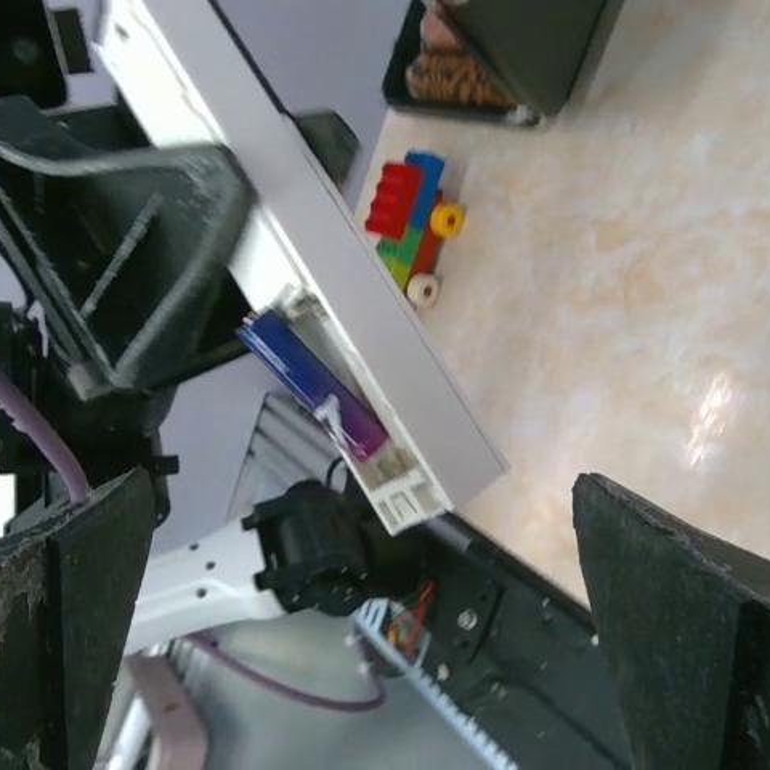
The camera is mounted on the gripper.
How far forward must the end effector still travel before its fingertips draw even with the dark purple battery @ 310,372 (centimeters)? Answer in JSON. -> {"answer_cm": 2.8}
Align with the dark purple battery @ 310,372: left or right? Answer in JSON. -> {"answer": "left"}
